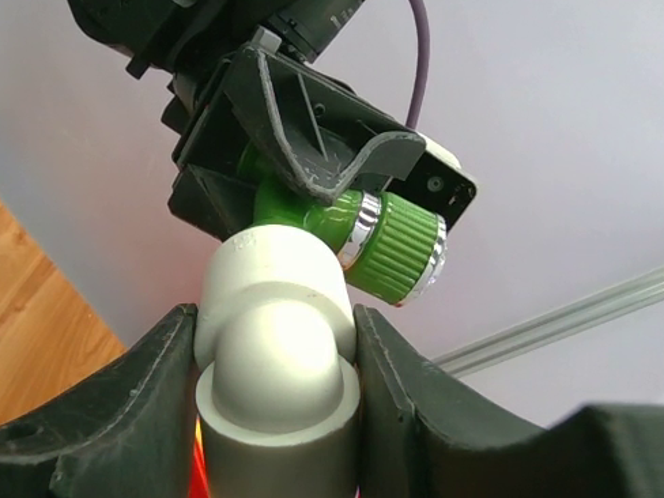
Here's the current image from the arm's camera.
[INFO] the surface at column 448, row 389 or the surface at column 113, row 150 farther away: The surface at column 113, row 150.
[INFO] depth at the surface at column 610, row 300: 876 millimeters.
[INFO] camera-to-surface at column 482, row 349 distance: 924 millimeters.
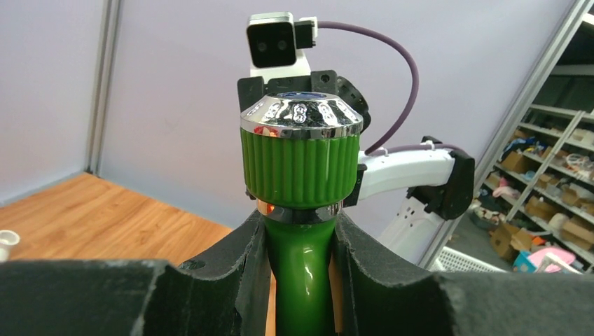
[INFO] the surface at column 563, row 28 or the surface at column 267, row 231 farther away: The surface at column 563, row 28.
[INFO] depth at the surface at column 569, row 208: 3768 millimeters.
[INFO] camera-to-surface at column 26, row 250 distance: 559 millimeters.
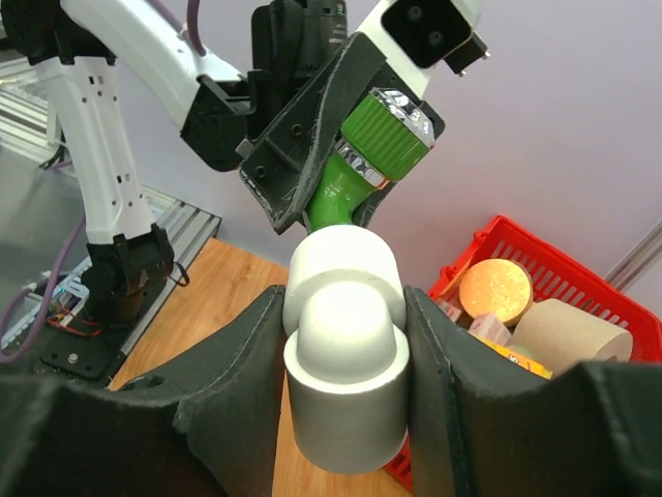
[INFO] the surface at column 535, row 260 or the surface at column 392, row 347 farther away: The surface at column 535, row 260.
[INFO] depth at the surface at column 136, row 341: 589 millimeters.
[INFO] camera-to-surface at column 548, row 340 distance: 568 millimeters.
